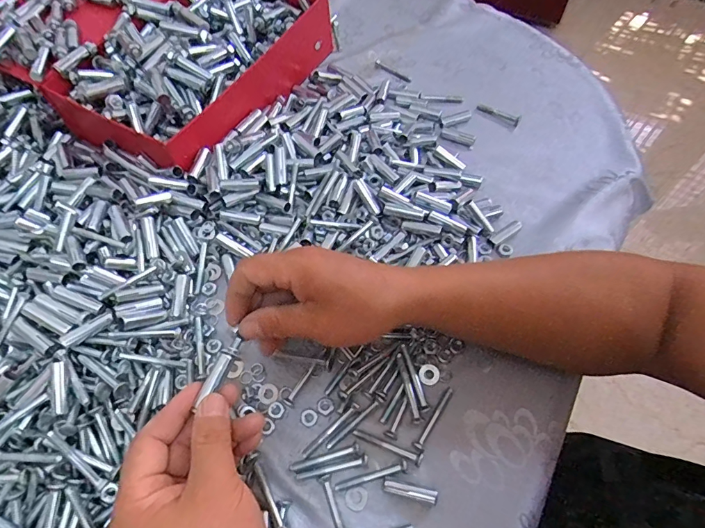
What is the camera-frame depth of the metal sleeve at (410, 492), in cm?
31.2
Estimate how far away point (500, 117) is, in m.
0.513
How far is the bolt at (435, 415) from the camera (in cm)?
34.0
